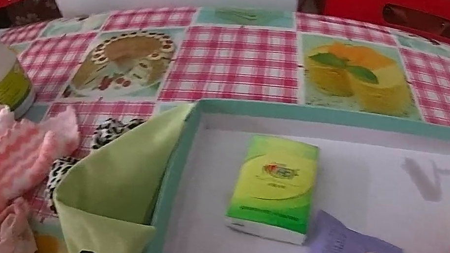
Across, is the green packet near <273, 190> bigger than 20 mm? yep
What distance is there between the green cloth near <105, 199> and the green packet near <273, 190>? I get 101 mm.
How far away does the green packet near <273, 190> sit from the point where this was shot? Close to 175 mm.
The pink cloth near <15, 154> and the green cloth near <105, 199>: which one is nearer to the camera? That's the green cloth.
